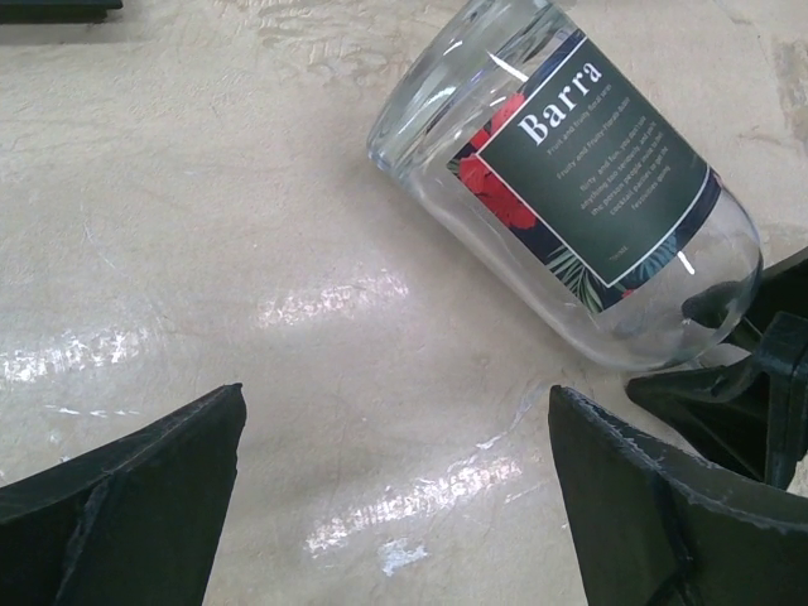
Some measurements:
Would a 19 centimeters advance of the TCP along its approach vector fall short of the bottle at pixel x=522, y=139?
nope
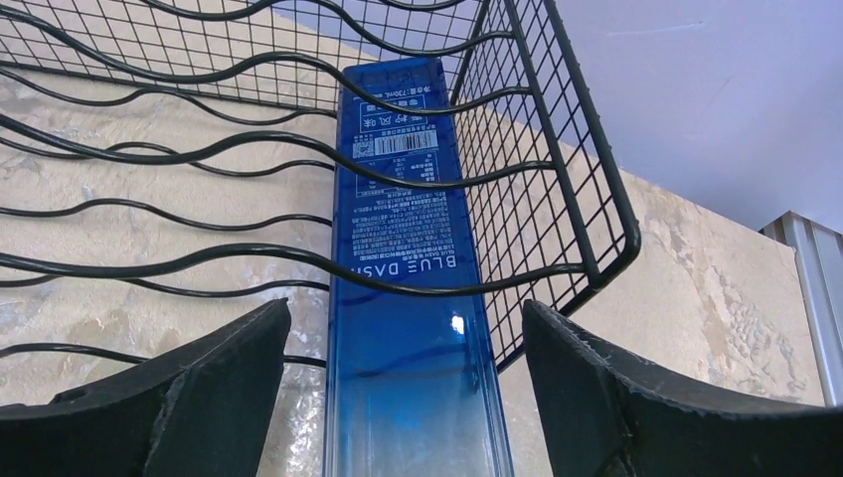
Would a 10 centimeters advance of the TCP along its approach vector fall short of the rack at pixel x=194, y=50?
yep
